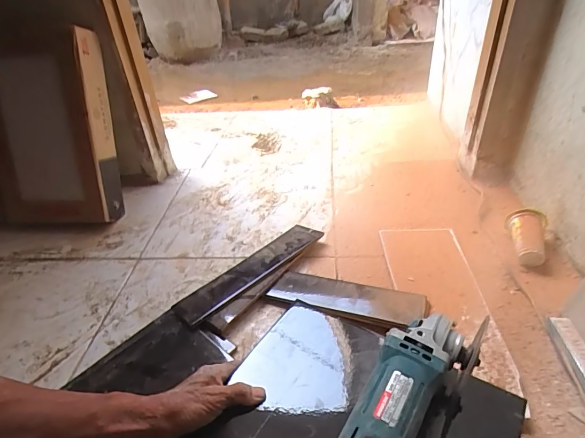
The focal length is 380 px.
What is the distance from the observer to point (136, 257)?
0.783 m

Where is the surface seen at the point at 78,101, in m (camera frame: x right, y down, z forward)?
(-0.451, -0.246, 0.813)

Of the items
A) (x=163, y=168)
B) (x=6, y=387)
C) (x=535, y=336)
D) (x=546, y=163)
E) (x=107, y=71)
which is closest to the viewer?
(x=6, y=387)

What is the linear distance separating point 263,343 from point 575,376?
42.3 cm

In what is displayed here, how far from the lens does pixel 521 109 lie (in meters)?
0.870

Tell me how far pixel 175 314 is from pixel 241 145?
2.823ft

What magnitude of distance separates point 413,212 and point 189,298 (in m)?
0.511

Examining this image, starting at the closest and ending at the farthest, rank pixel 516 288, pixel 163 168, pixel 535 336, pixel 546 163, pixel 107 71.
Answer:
pixel 535 336, pixel 516 288, pixel 546 163, pixel 107 71, pixel 163 168

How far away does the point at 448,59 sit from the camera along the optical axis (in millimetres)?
1292

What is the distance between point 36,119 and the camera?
33.29 inches

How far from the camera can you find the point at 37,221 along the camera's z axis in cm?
88.9

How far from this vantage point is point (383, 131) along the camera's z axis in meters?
1.285

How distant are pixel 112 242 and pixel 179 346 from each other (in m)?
0.354

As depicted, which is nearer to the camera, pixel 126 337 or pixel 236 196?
pixel 126 337

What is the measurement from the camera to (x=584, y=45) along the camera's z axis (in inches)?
26.64

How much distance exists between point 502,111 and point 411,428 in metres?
0.792

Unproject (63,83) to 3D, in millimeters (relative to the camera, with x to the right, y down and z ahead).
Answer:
(-481, -283, 811)

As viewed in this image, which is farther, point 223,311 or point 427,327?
point 223,311

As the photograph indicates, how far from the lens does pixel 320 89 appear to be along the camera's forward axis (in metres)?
1.853

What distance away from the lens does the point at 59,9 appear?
2.497ft

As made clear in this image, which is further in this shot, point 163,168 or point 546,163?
point 163,168

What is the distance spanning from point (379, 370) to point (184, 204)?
0.701 meters

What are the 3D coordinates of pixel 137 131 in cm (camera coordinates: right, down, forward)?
(-39.0, -21.8, 97.1)
